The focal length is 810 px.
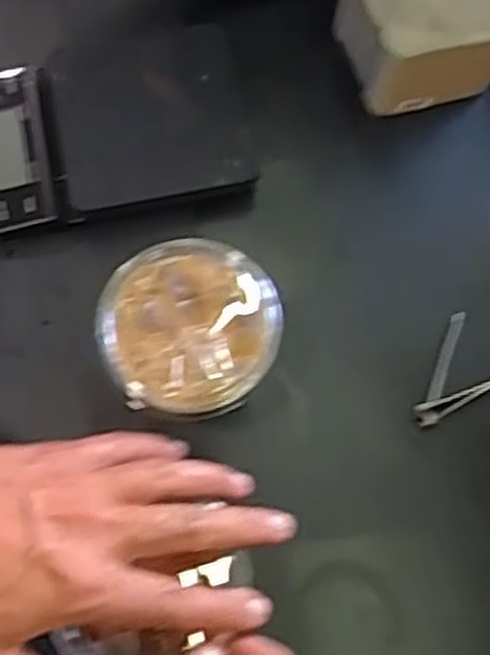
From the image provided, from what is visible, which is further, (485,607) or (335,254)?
(335,254)

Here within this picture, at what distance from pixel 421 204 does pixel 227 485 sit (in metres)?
0.268

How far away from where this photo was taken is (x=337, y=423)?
52.7cm

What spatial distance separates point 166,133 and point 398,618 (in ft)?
1.094

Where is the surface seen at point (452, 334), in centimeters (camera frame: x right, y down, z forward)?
(13.5, 0.4, 53.8)

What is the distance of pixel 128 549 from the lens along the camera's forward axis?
1.223 feet

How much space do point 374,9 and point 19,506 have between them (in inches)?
15.31

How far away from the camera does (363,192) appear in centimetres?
58.0

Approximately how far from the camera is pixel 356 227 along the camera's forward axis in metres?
0.572

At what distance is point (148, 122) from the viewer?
55.1 cm

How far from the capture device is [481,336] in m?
0.554

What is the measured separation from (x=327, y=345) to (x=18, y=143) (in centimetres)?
25.4

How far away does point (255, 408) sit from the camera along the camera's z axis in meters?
0.519

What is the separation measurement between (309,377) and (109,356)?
164 mm

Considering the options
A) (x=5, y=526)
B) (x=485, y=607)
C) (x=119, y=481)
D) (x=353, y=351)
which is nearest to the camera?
(x=5, y=526)

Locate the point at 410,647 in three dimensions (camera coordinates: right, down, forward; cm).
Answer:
(9.1, 17.4, 47.8)

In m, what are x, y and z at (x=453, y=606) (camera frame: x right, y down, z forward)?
(0.117, 0.155, 0.487)

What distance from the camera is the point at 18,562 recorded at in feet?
1.143

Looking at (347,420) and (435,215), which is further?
(435,215)

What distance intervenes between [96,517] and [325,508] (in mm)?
181

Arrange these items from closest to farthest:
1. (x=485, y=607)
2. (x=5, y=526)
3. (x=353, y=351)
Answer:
(x=5, y=526) < (x=485, y=607) < (x=353, y=351)

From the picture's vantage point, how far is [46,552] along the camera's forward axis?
352 millimetres

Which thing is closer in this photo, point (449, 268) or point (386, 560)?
point (386, 560)
